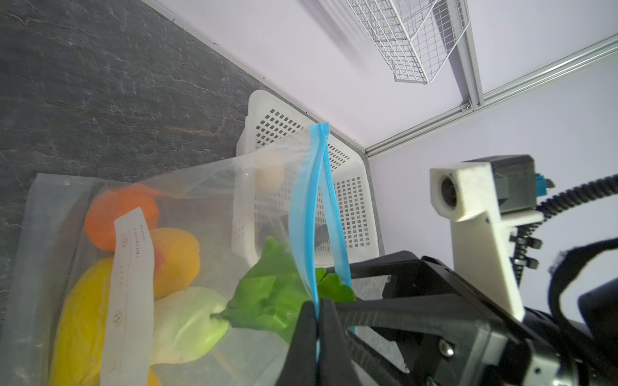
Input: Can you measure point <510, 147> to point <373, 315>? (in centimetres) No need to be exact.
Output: 79 centimetres
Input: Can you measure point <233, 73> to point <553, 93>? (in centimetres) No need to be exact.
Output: 85 centimetres
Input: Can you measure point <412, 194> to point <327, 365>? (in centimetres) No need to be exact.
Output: 83 centimetres
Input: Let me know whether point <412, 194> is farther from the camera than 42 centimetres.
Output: yes
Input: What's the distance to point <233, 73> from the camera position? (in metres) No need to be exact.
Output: 0.45 metres
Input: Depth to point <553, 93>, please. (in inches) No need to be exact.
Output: 24 inches
